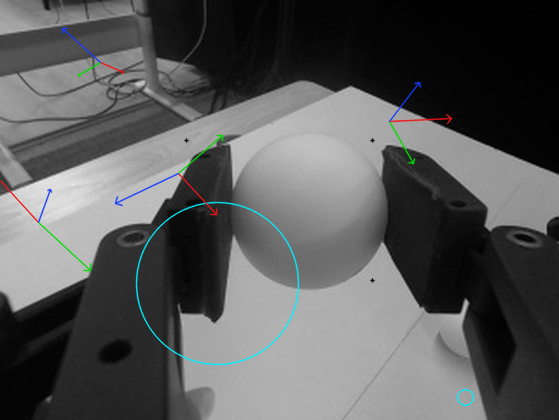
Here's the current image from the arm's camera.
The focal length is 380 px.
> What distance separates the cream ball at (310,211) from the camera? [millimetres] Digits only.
97
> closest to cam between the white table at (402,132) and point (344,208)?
point (344,208)
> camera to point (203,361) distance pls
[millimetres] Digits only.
266
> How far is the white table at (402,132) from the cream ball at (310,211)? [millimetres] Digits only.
495
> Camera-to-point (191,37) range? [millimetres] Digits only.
1959
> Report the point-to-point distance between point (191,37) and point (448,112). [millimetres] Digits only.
1368
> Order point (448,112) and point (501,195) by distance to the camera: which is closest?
point (501,195)
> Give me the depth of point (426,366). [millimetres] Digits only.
277
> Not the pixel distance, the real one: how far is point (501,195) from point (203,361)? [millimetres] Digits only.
389
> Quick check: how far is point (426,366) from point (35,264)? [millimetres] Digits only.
324
